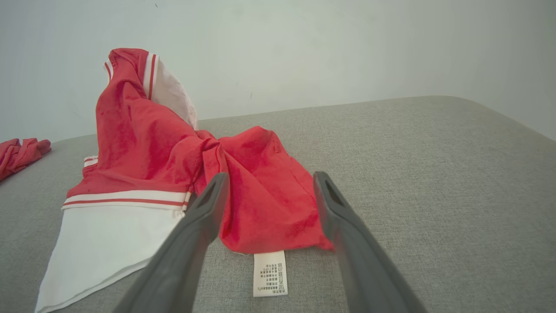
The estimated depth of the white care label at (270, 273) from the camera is 6.7 inches.
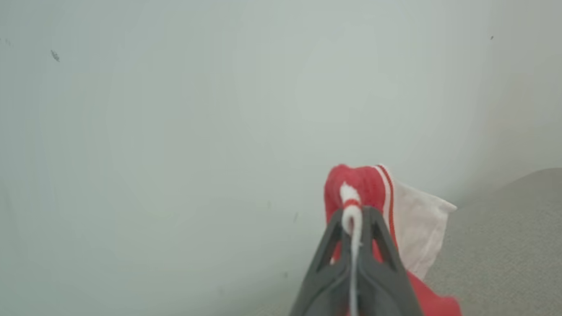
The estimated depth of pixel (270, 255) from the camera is 20.5 inches.
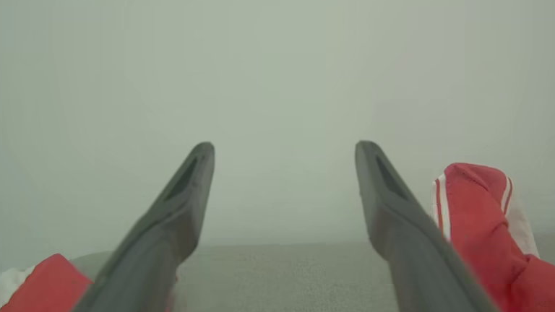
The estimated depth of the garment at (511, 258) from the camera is 11.6 inches.
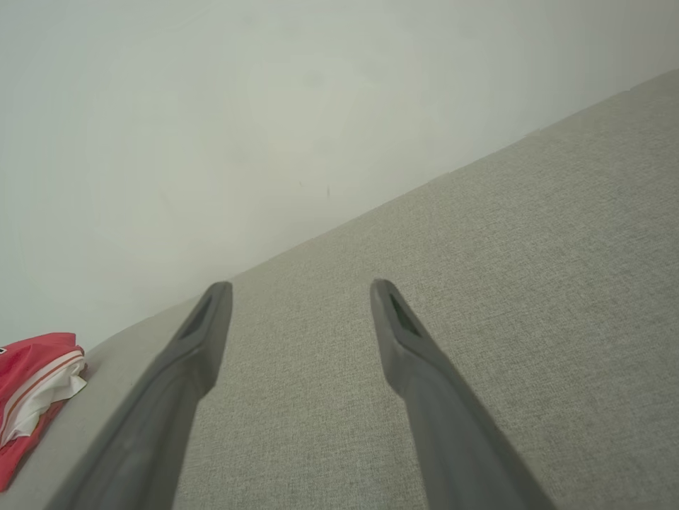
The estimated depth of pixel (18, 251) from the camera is 28.3 inches.
